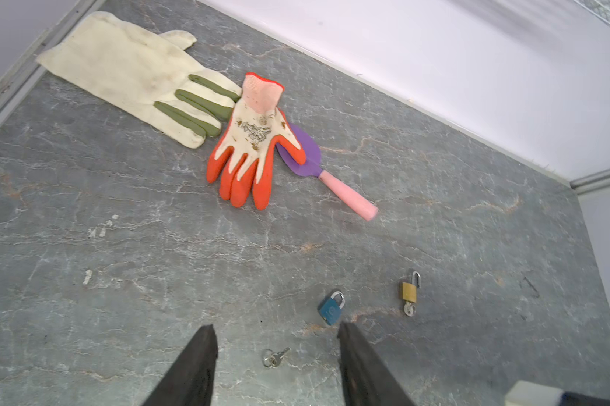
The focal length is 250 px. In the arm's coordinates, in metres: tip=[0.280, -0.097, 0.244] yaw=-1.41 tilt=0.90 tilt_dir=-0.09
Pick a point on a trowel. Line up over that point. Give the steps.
Trowel: at (348, 196)
Going straight down, the gripper lands at: (211, 321)
Error right in the image: about 0.191 m
Error up in the image: about 0.164 m
Image right, in the arm's axes = (cos(yaw), sin(yaw)) = (cos(-1.41), sin(-1.41)) = (0.160, -0.987)
Image up, in the arm's axes = (-sin(yaw), cos(yaw)) = (0.987, 0.160)
Move = error right * image right + error up * image up = 0.191 * (0.160, -0.987) + 0.164 * (0.987, 0.160) = (0.192, -0.162) m
Goal = tip + move = (0.280, -0.097) + (0.192, -0.162) = (0.472, -0.259) m
Length of the move = sqrt(0.192^2 + (-0.162)^2) = 0.251 m
Lined up before moving (within 0.02 m)? 0.251 >= 0.02, so no
